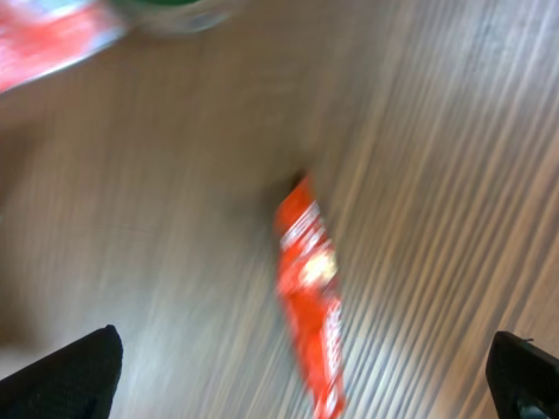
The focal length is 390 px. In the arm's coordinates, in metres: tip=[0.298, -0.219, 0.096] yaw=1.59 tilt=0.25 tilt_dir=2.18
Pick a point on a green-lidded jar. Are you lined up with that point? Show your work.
Green-lidded jar: at (167, 14)
Going straight down, the gripper lands at: (261, 217)
Gap right in the picture ~ -0.037 m
Gap up in the picture ~ 0.092 m
Picture right, in the arm's axes = (cos(yaw), sin(yaw)) = (cos(1.59), sin(1.59)) = (-0.019, 1.000)
Picture up, in the arm's axes = (-sin(yaw), cos(yaw)) = (-1.000, -0.019)
Move = gap right * picture right + gap up * picture up = -0.037 * (-0.019, 1.000) + 0.092 * (-1.000, -0.019) = (-0.091, -0.039) m
Goal = tip + move = (0.298, -0.219) + (-0.091, -0.039) = (0.207, -0.258) m
Distance to move = sqrt((-0.091)**2 + (-0.039)**2) = 0.099 m
Lined up (within 0.02 m)? 0.099 >= 0.02, so no
